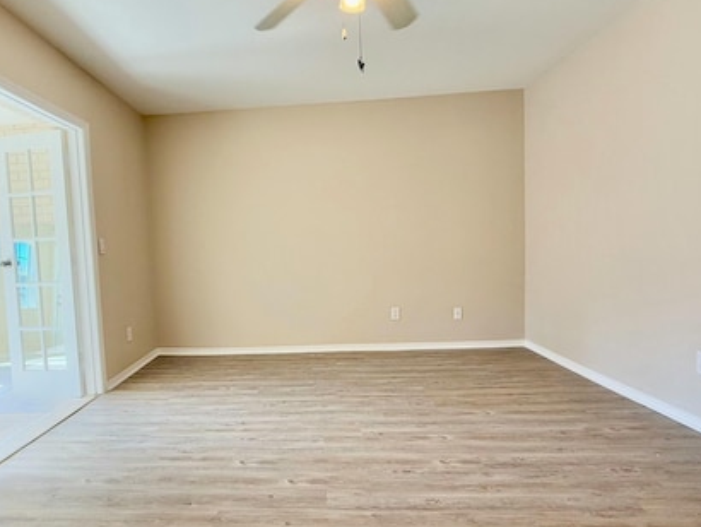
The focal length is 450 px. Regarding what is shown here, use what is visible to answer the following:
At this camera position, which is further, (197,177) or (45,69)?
(197,177)

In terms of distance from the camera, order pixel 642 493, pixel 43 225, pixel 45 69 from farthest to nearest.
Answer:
pixel 43 225, pixel 45 69, pixel 642 493

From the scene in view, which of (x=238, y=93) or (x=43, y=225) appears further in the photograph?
(x=238, y=93)

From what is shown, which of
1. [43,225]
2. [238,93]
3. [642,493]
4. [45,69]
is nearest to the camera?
[642,493]

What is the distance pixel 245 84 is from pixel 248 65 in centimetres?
42

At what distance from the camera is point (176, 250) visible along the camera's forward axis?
14.5 feet

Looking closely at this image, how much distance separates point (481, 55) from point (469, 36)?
16.0 inches

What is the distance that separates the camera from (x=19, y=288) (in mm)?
3114

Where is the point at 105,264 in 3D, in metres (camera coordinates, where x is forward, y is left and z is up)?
(3.37, 1.97, -0.01)

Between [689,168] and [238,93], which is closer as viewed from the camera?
[689,168]

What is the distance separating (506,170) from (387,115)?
1258 mm

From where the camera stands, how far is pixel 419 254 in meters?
4.59

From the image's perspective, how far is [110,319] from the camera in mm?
3417

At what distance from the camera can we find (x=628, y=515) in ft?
6.10

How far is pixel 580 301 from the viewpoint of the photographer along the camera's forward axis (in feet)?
12.3

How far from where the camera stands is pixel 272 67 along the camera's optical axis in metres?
3.43

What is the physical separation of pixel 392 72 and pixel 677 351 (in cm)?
272

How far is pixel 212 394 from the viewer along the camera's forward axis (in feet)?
10.6

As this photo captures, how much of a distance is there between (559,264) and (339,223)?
1.94 metres

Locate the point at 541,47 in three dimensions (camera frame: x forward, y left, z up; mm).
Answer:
(3542, -1333, 1556)

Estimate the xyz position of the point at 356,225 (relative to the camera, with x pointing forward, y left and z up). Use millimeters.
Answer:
(4540, -23, 377)

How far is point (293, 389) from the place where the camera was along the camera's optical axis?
3.36 metres

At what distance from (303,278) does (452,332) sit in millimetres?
1567
